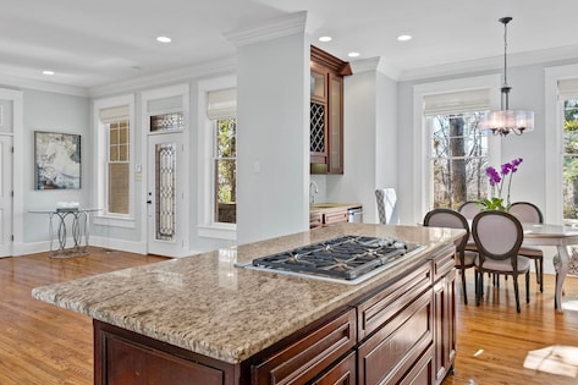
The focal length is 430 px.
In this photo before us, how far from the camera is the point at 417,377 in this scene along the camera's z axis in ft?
6.93

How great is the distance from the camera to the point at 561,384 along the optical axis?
2.59 meters

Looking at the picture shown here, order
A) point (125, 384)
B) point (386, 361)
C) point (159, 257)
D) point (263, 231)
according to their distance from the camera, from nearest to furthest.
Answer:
1. point (125, 384)
2. point (386, 361)
3. point (263, 231)
4. point (159, 257)

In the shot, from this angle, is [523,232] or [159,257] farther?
[159,257]

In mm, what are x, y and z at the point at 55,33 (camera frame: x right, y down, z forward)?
(-2499, -1711, 4640)

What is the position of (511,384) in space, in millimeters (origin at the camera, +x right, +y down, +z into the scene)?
(1353, 1162, 2611)

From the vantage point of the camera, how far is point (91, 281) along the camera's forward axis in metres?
1.61

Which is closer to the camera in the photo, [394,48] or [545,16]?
[545,16]

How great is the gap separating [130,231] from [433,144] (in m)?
4.94

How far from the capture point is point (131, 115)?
23.1 feet

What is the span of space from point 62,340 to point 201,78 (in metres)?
3.89

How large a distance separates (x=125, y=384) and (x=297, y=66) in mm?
3429

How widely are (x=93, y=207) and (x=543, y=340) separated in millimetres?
7015

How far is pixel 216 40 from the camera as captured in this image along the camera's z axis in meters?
4.88

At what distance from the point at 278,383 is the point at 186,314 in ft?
1.05

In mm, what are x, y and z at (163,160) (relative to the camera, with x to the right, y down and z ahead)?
(-1954, -505, 6769)

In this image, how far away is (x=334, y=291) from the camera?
1.46 meters

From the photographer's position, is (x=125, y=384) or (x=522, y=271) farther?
(x=522, y=271)

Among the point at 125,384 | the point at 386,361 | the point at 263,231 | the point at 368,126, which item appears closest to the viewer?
the point at 125,384

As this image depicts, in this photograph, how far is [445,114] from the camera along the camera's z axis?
5.87 m

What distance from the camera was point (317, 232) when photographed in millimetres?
2830

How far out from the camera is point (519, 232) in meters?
3.69

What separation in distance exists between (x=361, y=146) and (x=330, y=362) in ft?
14.8
